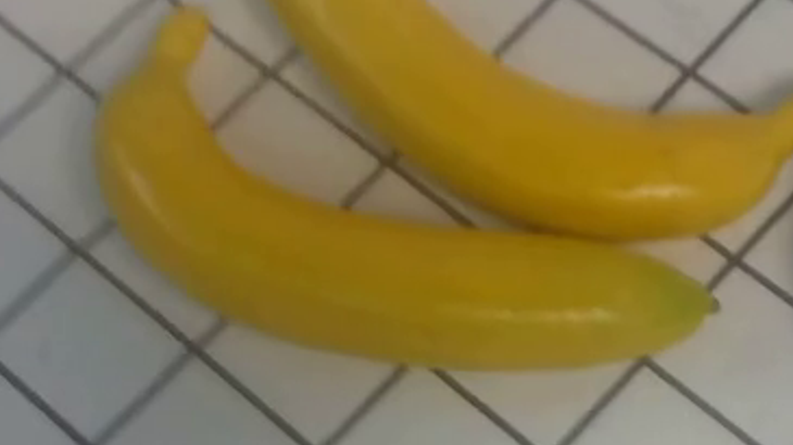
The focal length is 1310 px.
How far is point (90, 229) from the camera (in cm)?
37.8
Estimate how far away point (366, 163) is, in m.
0.381
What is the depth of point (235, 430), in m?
0.358
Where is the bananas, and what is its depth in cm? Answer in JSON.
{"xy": [372, 255], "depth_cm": 33.6}
